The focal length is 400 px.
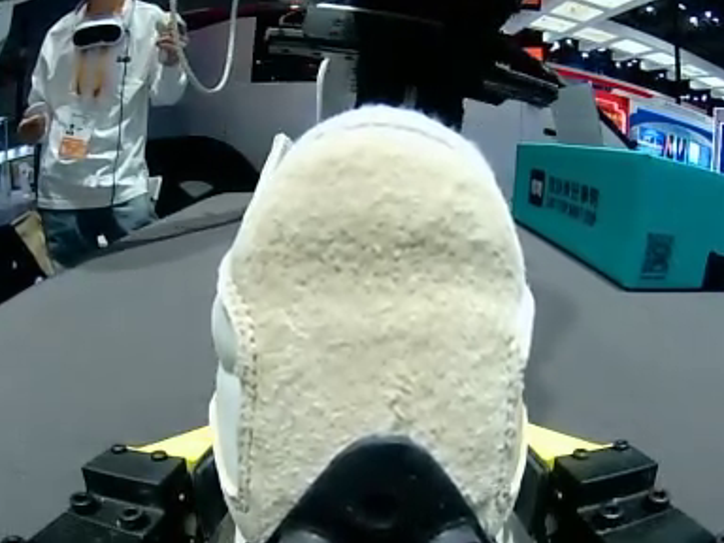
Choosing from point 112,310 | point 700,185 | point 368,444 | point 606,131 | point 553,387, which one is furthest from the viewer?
point 606,131

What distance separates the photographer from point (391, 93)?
0.552ft

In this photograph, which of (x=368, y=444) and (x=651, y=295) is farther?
(x=651, y=295)

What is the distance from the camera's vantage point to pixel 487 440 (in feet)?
0.233

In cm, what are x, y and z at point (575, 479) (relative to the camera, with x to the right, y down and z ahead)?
(4.5, 4.4, 6.7)

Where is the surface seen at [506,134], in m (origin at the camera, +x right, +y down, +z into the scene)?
(0.950, -0.913, 2.428)

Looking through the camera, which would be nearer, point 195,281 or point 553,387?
point 553,387

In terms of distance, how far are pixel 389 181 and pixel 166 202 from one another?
2797 millimetres

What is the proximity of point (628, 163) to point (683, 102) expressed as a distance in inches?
250.99

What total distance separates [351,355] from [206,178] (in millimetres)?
2677

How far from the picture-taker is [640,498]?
60 millimetres

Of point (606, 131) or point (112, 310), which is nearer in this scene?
point (112, 310)

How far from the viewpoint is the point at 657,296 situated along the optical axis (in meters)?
0.327

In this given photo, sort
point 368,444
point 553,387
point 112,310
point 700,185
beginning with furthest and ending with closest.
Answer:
point 700,185 → point 112,310 → point 553,387 → point 368,444

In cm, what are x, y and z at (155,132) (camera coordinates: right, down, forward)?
(-143.9, -97.3, 241.0)

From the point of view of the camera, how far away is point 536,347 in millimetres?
241

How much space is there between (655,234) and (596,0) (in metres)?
6.359

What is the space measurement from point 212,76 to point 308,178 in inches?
110.32

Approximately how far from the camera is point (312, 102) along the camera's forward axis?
2362mm

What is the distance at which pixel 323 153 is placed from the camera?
0.252 feet

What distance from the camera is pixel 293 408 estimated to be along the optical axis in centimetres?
7.1

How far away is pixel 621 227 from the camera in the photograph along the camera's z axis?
0.353 metres

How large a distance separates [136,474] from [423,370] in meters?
0.064
